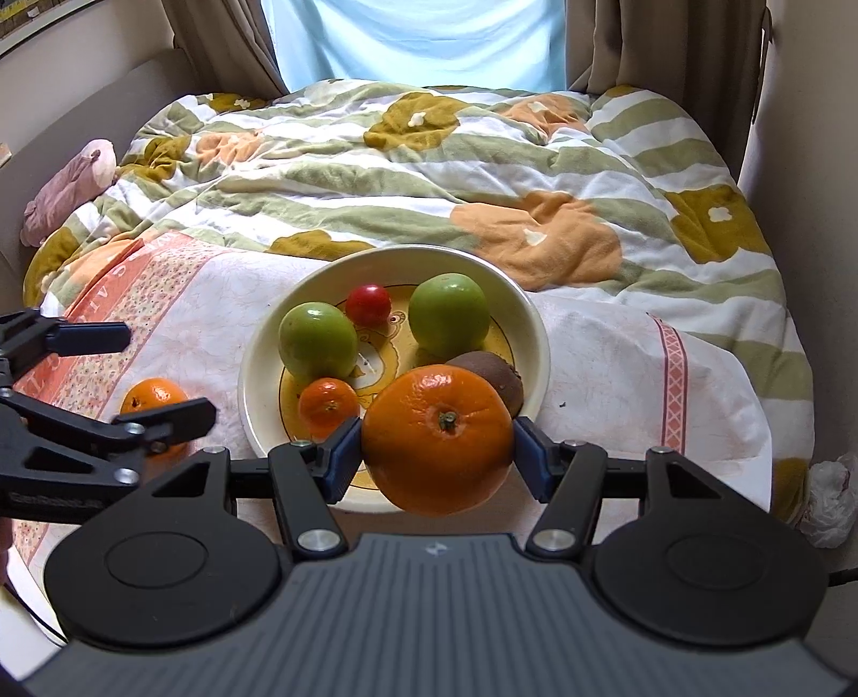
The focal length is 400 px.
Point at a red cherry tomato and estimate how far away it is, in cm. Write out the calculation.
Pixel: (368, 303)
Endpoints: (368, 284), (368, 326)
Size in pixels = 326 − 284 = 42 px
Physical size ≈ 2.9 cm
Distance from the camera = focal length × physical size ÷ size in pixels = 400 × 2.9 ÷ 42 = 27.6 cm
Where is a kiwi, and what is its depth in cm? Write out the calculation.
Pixel: (487, 364)
Endpoints: (464, 353), (523, 400)
Size in pixels = √((523 − 464)² + (400 − 353)²) = 75 px
Physical size ≈ 4.2 cm
Distance from the camera = focal length × physical size ÷ size in pixels = 400 × 4.2 ÷ 75 = 22.4 cm
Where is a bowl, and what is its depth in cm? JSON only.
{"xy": [389, 351], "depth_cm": 27.7}
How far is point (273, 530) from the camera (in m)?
0.21
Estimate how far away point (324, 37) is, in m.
1.21
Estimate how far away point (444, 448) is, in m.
0.12
